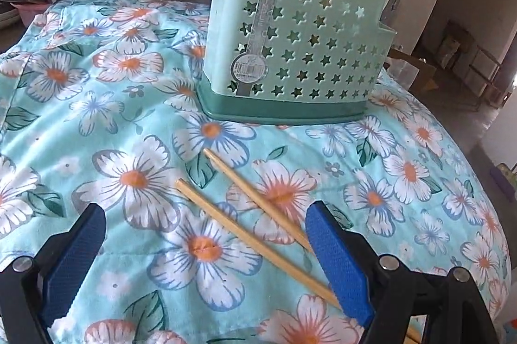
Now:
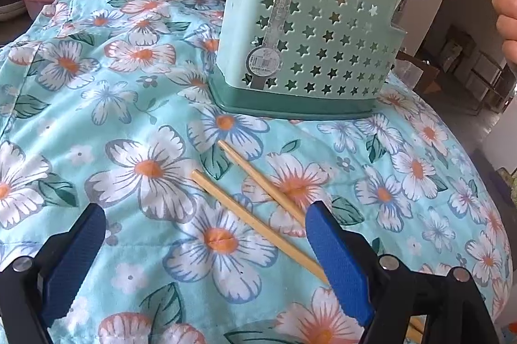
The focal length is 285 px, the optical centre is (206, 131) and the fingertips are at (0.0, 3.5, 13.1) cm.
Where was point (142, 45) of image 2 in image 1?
[130, 54]
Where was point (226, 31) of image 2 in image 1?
[212, 37]
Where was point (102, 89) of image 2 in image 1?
[89, 100]
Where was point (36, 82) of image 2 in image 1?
[26, 94]
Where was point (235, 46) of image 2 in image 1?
[220, 53]
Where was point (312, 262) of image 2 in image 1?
[297, 270]
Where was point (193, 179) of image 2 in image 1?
[178, 188]
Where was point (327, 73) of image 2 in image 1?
[314, 78]
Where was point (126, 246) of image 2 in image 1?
[112, 255]
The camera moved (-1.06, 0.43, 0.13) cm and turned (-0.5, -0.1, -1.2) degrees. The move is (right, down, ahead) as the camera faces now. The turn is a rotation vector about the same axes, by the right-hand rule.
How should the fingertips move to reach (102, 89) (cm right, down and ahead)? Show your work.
In image 1: (89, 100)
Lens distortion: too large to triangulate
Estimated depth ≈ 21.0 cm
Right of the camera ≈ -8.1 cm
Down from the camera ≈ -3.3 cm
Offset = (right, down, depth) − fingertips = (-8.1, -3.3, 21.0) − (0.0, 3.5, 13.1) = (-8.1, -6.8, 7.9) cm
Between the fingers? no
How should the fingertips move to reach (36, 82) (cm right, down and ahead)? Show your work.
In image 1: (26, 94)
Lens distortion: too large to triangulate
Estimated depth ≈ 20.3 cm
Right of the camera ≈ -14.1 cm
Down from the camera ≈ -4.1 cm
Offset = (right, down, depth) − fingertips = (-14.1, -4.1, 20.3) − (0.0, 3.5, 13.1) = (-14.1, -7.6, 7.2) cm
Between the fingers? no
